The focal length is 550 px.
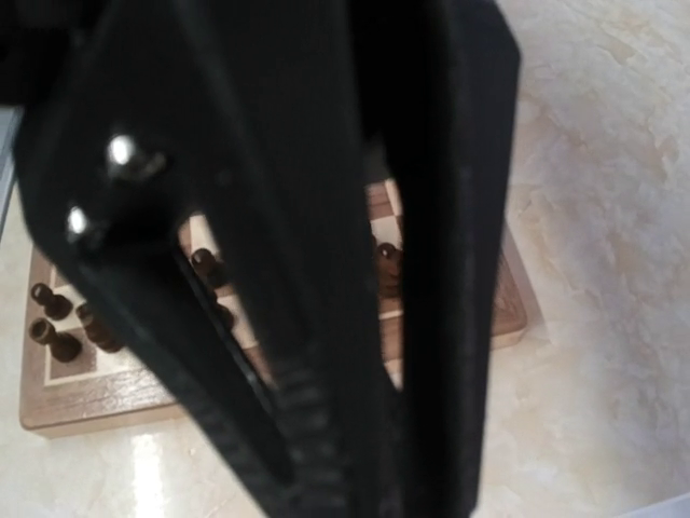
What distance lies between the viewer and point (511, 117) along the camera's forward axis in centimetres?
7.9

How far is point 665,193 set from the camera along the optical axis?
34.3 centimetres

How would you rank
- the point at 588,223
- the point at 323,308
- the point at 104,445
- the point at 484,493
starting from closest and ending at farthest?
the point at 323,308, the point at 484,493, the point at 104,445, the point at 588,223

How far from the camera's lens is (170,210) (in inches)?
3.00

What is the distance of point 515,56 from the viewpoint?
81mm

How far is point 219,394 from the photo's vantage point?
7.7 centimetres

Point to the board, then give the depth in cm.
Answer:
(98, 394), 28.3 cm

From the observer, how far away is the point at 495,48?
0.076 metres

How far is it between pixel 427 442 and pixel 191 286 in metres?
0.044

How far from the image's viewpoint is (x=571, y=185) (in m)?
0.354

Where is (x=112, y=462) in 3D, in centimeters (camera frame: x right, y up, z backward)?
(-12.9, -11.5, -28.8)

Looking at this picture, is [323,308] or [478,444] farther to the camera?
[478,444]

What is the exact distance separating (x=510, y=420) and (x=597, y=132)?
224 mm

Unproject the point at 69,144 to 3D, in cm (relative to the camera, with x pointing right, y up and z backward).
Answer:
(-3.3, 1.4, -6.3)

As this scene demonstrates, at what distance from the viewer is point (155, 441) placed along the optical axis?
0.959 feet

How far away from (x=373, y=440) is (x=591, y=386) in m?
0.268

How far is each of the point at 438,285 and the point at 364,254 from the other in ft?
0.071
